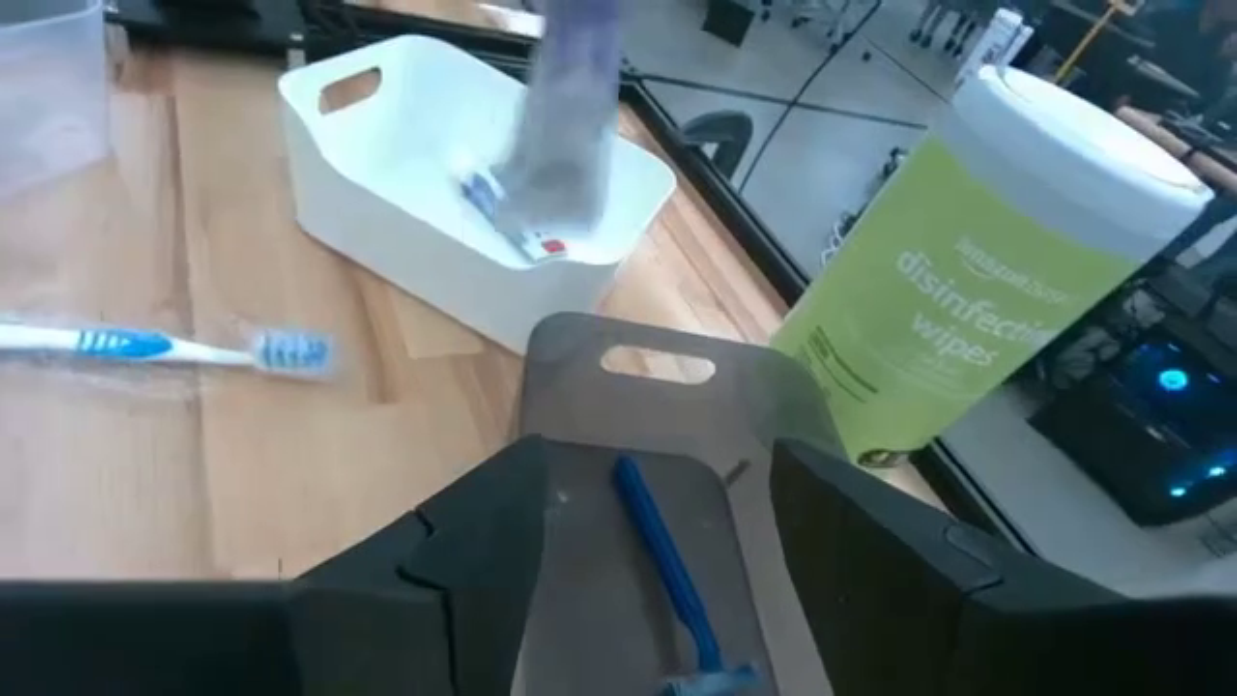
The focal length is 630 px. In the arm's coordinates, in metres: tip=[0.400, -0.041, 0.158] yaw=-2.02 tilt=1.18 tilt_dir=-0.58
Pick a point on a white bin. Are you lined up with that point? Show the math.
White bin: pixel (387, 145)
Where the gripper would land if lowered vertically: below the picture
Error right in the picture ≈ -0.121 m
Error up in the picture ≈ 0.322 m
Picture right, in the arm's axes = (cos(yaw), sin(yaw)) = (cos(-2.02), sin(-2.02)) = (-0.434, -0.901)
Picture up, in the arm's axes = (-sin(yaw), cos(yaw)) = (0.901, -0.434)
Move = error right * picture right + error up * picture up = -0.121 * (-0.434, -0.901) + 0.322 * (0.901, -0.434) = (0.343, -0.031) m
Goal = tip + move = (0.400, -0.041) + (0.343, -0.031) = (0.743, -0.072) m
Distance to move = sqrt(0.343^2 + (-0.031)^2) = 0.344 m
Lined up (within 0.02 m)? 0.344 >= 0.02, so no
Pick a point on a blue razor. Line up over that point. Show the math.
Blue razor: pixel (656, 544)
Where the gripper would land if lowered vertically: below the picture
Error right in the picture ≈ 0.062 m
Error up in the picture ≈ 0.078 m
Picture right, in the arm's axes = (cos(yaw), sin(yaw)) = (cos(-2.02), sin(-2.02)) = (-0.434, -0.901)
Picture up, in the arm's axes = (-sin(yaw), cos(yaw)) = (0.901, -0.434)
Move = error right * picture right + error up * picture up = 0.062 * (-0.434, -0.901) + 0.078 * (0.901, -0.434) = (0.043, -0.090) m
Goal = tip + move = (0.400, -0.041) + (0.043, -0.090) = (0.443, -0.131) m
Distance to move = sqrt(0.043^2 + (-0.090)^2) = 0.100 m
Already lined up (within 0.02 m)? 0.100 >= 0.02, so no
